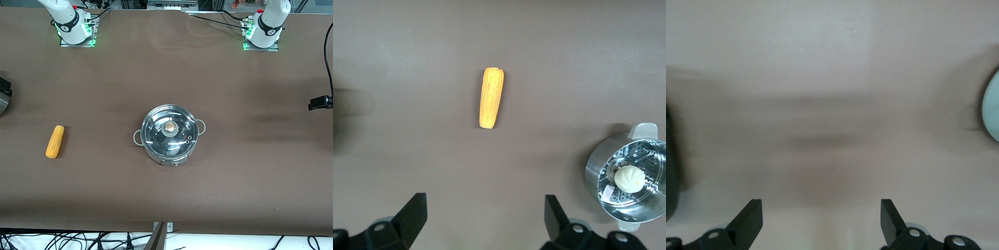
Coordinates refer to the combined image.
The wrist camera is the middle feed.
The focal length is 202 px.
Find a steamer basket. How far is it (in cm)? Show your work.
Location: (602, 160)
Opposite edges: (611, 137), (655, 218)
Size in pixels = √((655 − 611)² + (218 − 137)²) = 92 px
Real size ≈ 25.1 cm
Distance = focal length × real size ÷ size in pixels = 202 × 25.1 ÷ 92 = 55.1 cm
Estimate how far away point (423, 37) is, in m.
0.506
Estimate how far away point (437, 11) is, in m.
0.495
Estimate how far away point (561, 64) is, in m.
0.532
